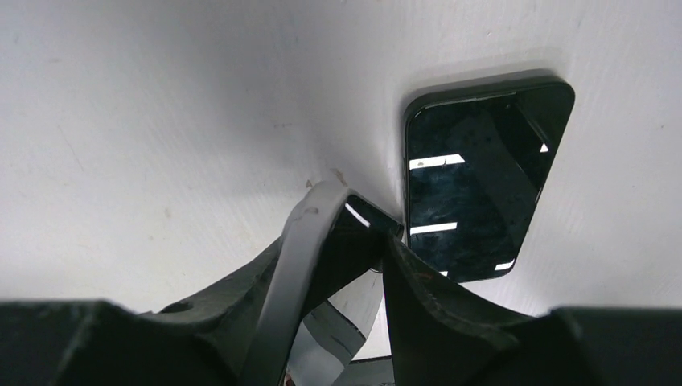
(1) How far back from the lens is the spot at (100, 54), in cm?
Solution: The spot at (100, 54) is at a depth of 13 centimetres.
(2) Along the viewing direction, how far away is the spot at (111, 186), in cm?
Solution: From the viewpoint of this photo, the spot at (111, 186) is 17 centimetres away.
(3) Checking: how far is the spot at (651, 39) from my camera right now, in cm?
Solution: The camera sees the spot at (651, 39) at a depth of 14 centimetres.
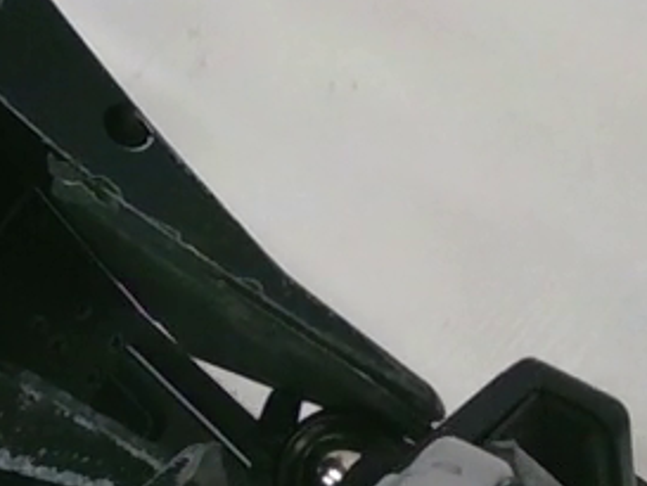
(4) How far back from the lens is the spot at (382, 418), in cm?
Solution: The spot at (382, 418) is at a depth of 18 centimetres.
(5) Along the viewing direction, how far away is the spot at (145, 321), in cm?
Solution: From the viewpoint of this photo, the spot at (145, 321) is 22 centimetres away.
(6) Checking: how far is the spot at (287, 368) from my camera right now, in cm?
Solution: The camera sees the spot at (287, 368) at a depth of 19 centimetres.
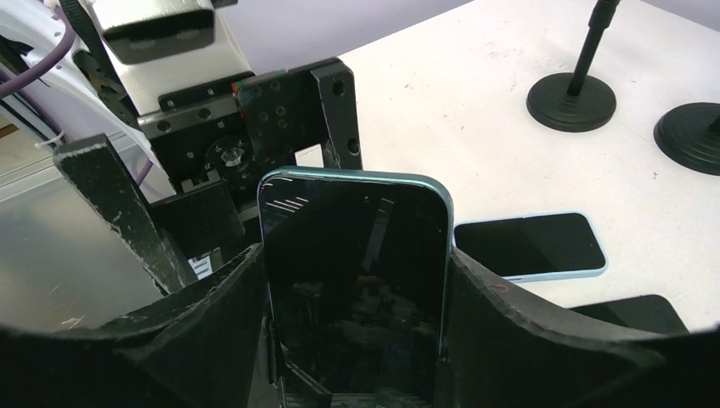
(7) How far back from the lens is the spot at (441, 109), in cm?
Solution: The spot at (441, 109) is at a depth of 56 centimetres.
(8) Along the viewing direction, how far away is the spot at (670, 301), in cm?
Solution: From the viewpoint of this photo, the spot at (670, 301) is 35 centimetres away.
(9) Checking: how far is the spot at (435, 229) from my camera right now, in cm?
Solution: The camera sees the spot at (435, 229) at a depth of 12 centimetres.
